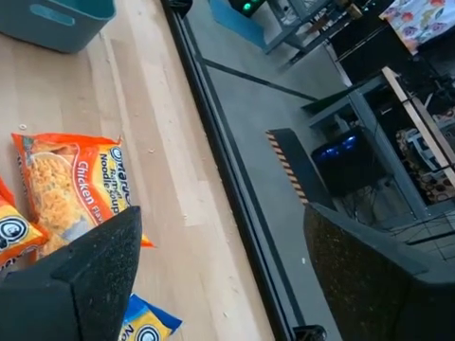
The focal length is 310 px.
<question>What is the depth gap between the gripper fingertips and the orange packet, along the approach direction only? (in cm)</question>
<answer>15.8 centimetres</answer>
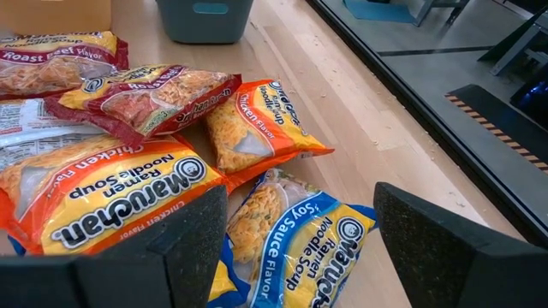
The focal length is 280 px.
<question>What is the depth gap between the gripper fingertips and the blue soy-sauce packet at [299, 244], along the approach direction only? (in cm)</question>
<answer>7.0 centimetres</answer>
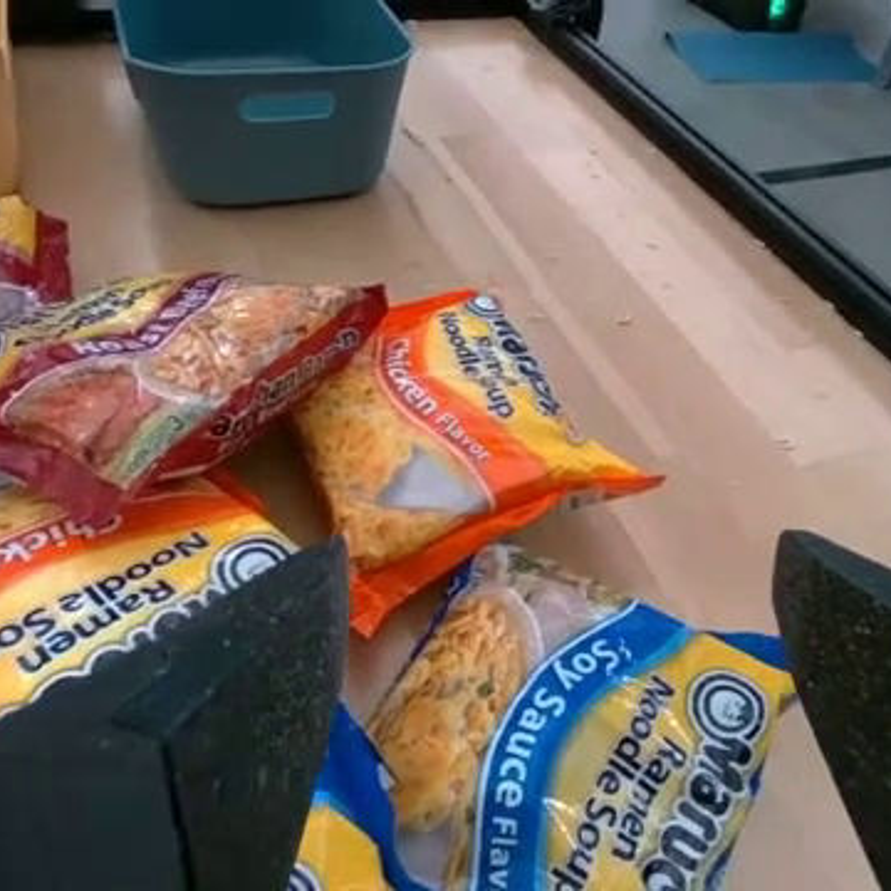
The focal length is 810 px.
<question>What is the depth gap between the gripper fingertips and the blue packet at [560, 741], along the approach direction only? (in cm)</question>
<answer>6.9 centimetres</answer>
